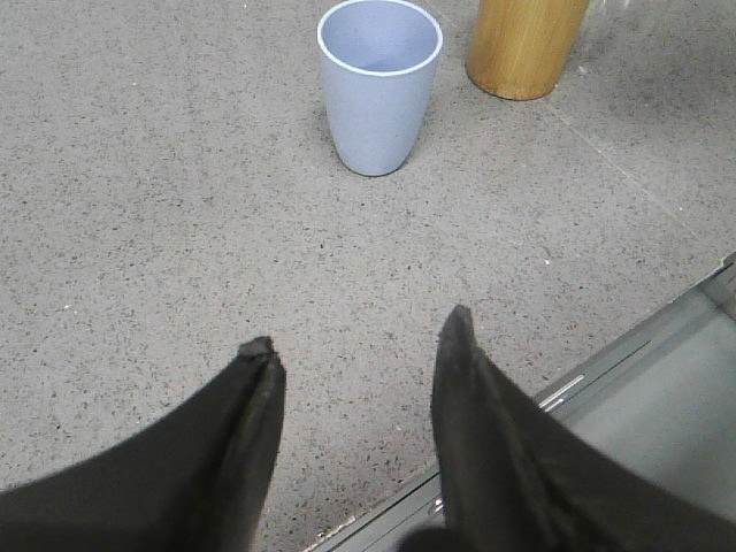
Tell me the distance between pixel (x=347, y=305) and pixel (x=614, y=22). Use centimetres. approx. 40.4 centimetres
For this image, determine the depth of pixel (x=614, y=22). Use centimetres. approx. 55.1 centimetres
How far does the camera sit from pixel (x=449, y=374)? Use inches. approx. 4.6 inches
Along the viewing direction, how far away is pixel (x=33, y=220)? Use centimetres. approx. 39.6 centimetres
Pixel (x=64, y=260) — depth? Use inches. approx. 14.9 inches
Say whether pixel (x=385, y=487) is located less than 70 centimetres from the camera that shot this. yep
